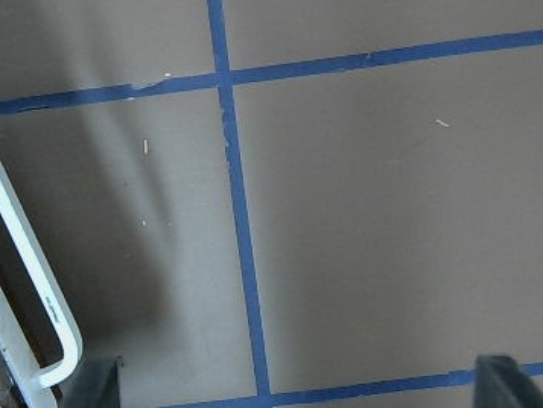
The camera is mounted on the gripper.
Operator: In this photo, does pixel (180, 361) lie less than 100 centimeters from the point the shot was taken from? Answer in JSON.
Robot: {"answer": true}
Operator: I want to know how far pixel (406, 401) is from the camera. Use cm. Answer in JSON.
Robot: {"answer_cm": 52.4}
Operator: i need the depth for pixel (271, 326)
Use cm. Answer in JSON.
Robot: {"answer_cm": 51.2}
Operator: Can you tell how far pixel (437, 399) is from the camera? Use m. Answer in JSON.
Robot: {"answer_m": 0.524}
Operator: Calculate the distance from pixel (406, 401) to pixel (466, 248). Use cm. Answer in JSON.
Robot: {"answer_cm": 12.0}
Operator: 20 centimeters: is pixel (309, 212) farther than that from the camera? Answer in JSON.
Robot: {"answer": true}
